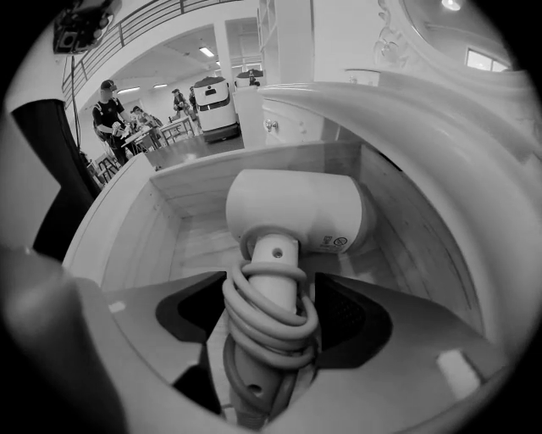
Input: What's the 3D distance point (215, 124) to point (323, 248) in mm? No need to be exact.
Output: 2420mm.
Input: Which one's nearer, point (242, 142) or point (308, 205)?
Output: Point (308, 205).
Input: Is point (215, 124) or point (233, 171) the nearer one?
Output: Point (233, 171).
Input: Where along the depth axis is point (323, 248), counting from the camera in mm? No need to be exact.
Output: 108mm.
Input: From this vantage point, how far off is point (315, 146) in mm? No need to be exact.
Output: 122mm.
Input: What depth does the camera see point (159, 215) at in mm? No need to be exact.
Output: 120mm.
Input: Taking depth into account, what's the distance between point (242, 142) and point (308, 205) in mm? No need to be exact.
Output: 2114mm.
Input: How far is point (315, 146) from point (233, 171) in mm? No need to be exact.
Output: 92mm.
